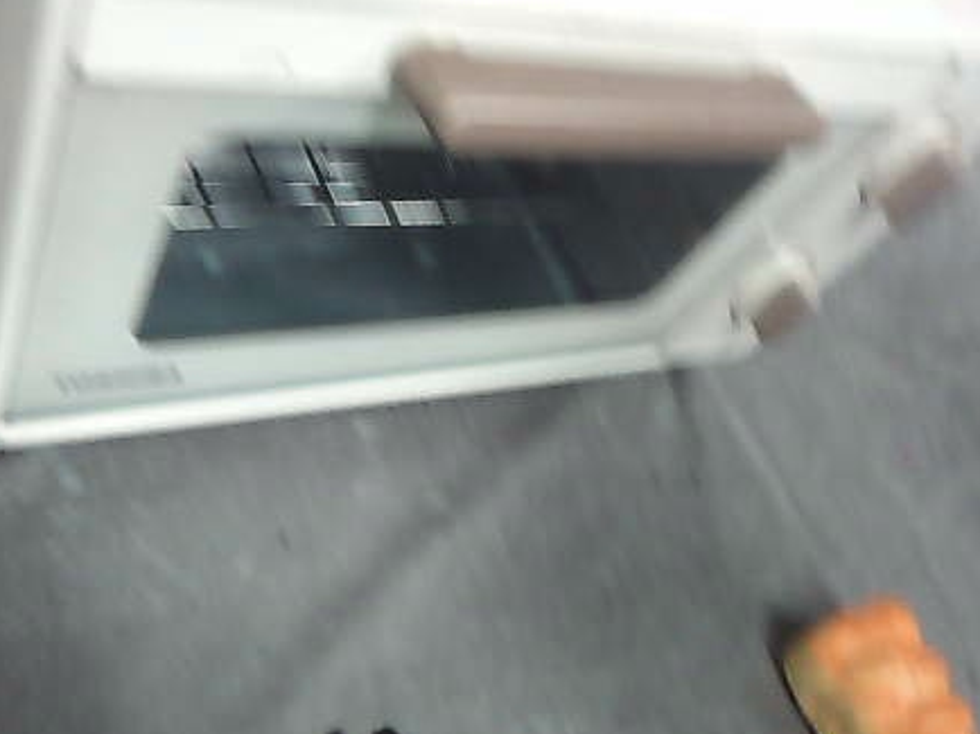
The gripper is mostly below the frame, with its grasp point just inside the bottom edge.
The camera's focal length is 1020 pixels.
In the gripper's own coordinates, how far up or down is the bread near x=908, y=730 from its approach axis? Down 14.8 cm.
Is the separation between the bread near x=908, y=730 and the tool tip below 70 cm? Yes.
